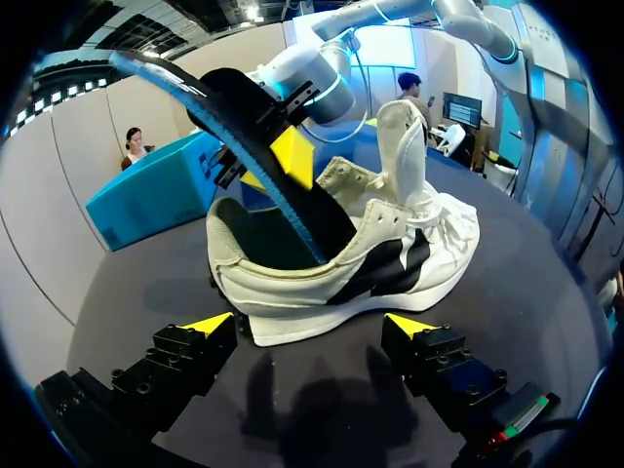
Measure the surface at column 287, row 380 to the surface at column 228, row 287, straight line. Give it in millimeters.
roughly 93 mm
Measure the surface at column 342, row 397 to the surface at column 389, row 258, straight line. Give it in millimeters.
roughly 116 mm
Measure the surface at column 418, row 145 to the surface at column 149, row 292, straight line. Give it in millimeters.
roughly 358 mm
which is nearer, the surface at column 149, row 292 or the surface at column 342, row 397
the surface at column 342, row 397
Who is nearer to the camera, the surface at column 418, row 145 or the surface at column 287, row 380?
the surface at column 418, row 145
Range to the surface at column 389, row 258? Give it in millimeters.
roughly 143 mm
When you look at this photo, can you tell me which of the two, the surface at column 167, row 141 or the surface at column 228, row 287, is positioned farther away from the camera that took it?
the surface at column 167, row 141
